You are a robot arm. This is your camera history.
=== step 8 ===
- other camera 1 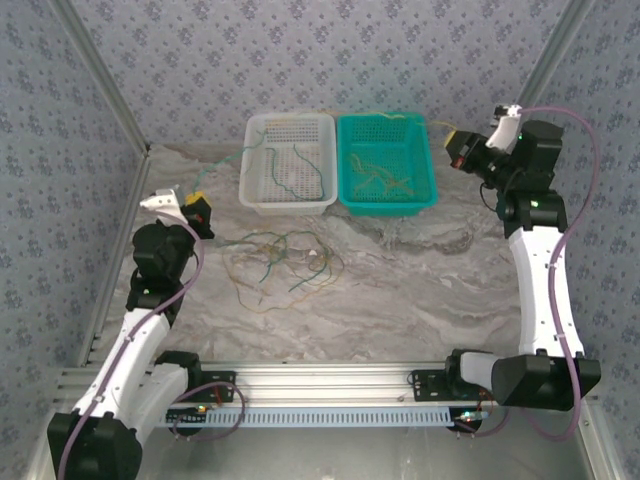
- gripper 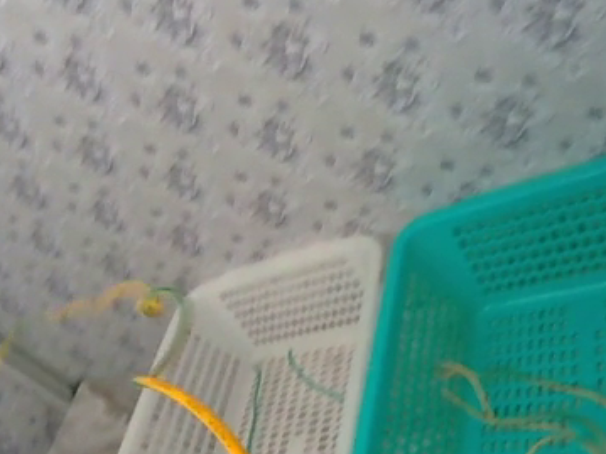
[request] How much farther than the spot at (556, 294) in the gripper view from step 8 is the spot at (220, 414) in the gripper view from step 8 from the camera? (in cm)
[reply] 13.1 centimetres
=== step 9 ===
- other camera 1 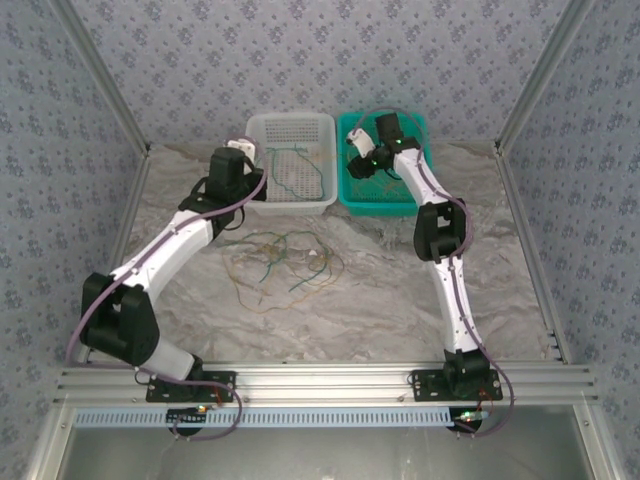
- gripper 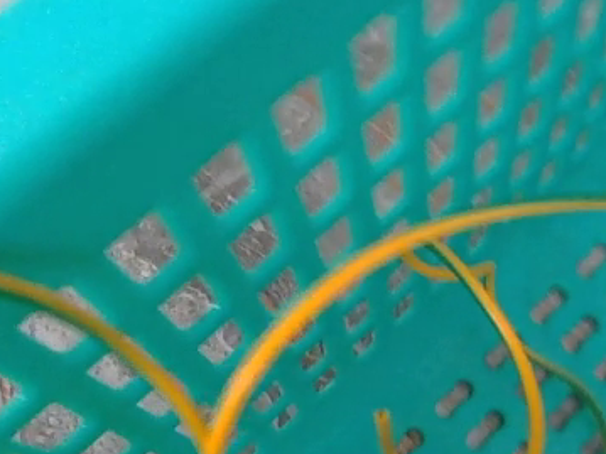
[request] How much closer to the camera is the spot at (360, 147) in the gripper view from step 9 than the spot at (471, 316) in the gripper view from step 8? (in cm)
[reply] 51.8 centimetres
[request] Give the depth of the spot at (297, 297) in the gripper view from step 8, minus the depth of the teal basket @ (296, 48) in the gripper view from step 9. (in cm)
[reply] 62.2 centimetres
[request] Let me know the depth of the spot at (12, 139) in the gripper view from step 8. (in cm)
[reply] 63.6 centimetres
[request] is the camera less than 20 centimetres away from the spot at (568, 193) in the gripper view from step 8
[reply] no
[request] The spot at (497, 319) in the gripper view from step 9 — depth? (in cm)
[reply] 13.2 centimetres
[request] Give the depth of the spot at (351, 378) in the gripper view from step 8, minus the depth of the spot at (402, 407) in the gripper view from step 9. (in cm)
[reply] 37.0 centimetres
